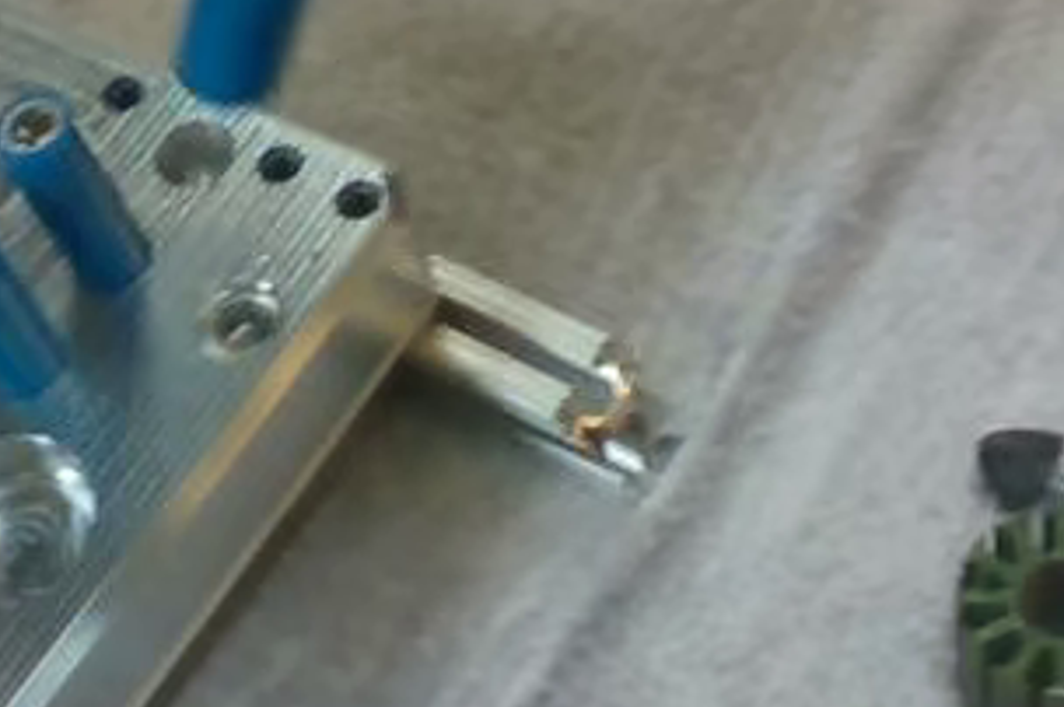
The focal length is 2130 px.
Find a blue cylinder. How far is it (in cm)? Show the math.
Location: (54, 169)
Edge pixels: (14, 101), (125, 284)
Apparent size = sqrt((125 - 14)^2 + (284 - 101)^2) = 214 px
Physical size ≈ 4.4 cm
Depth = focal length * physical size / apparent size = 2130 * 4.4 / 214 = 43.8 cm
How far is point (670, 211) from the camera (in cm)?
49.2
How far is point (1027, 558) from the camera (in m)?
0.399
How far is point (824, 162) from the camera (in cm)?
49.1
